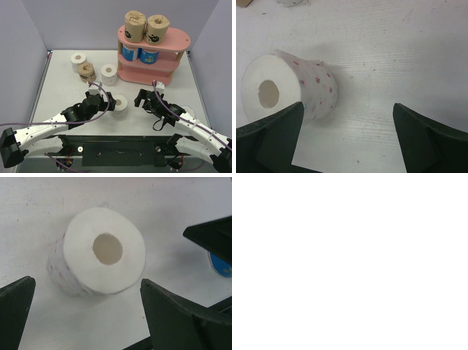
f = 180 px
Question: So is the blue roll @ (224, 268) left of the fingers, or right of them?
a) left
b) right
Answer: b

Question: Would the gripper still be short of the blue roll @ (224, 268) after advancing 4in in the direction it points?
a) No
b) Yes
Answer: b

